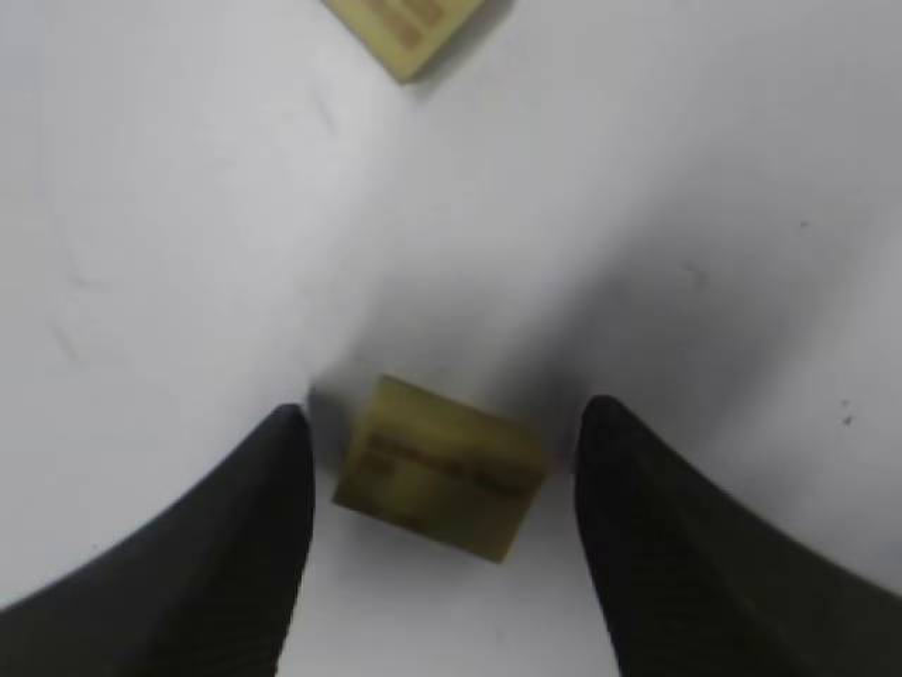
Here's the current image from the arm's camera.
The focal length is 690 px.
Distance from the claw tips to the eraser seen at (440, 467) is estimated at 1.3 centimetres.
